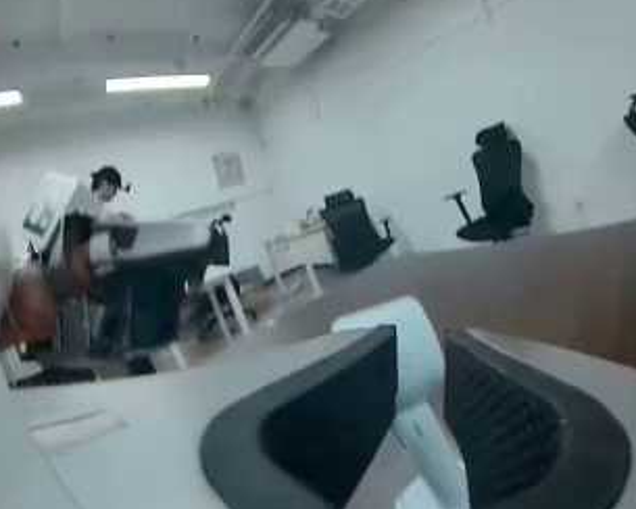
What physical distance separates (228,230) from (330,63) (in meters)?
2.987

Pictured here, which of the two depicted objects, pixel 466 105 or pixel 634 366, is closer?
pixel 634 366

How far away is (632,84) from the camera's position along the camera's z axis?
120.6cm

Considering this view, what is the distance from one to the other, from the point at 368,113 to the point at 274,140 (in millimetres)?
2266

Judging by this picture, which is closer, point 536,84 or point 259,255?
point 536,84

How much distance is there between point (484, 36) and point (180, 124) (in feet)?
14.829

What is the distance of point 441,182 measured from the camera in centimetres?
287.0

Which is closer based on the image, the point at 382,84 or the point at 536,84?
the point at 536,84

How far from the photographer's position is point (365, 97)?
326.2 centimetres

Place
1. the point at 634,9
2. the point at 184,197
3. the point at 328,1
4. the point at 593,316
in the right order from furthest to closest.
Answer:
the point at 184,197, the point at 328,1, the point at 634,9, the point at 593,316

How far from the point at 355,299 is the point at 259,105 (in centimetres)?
526.1

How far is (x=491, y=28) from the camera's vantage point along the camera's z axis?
187.2 centimetres

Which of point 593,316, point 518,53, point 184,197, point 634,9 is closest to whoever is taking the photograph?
point 593,316

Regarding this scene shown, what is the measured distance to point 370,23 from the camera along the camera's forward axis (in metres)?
2.843

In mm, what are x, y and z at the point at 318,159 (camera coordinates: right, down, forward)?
(-38, -1298, 4332)

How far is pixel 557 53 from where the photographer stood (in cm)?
154.0

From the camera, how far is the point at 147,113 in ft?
14.657

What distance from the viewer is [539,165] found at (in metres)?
2.028

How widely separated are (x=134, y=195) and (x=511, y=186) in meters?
4.762

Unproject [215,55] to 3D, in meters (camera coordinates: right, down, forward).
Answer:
(-1.569, -2.597, 3.914)

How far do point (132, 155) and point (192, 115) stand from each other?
111.9 cm

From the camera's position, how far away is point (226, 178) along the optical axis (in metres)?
5.190

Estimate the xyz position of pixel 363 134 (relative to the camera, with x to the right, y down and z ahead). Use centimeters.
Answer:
(48.7, -138.1, 348.1)
